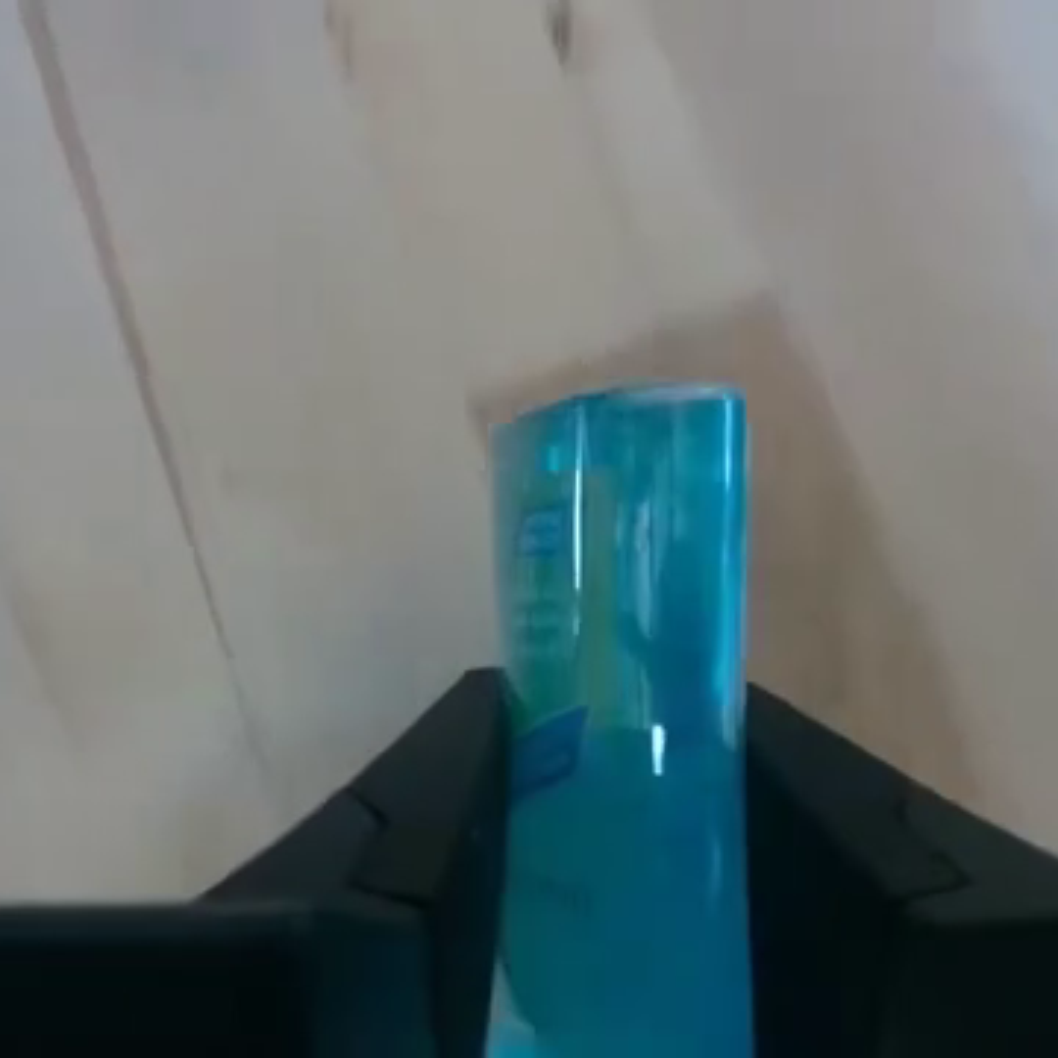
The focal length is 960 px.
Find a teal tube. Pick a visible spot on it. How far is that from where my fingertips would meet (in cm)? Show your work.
Where the fingertips would meet: pixel (606, 704), depth ≈ 11.0 cm
Teal tube: pixel (621, 692), depth ≈ 8.3 cm
Forward = object depth − fingertip depth = 8.3 − 11.0 = -2.7 cm
Right of the fingertips ≈ -0.1 cm
Down from the fingertips ≈ -0.6 cm
Straight-line distance = √(forward² + right² + down²) = √((-2.7)² + (-0.1)² + (-0.6)²) = 2.8 cm
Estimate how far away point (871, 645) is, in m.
0.13
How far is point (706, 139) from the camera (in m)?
0.14
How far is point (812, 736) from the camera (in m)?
0.09
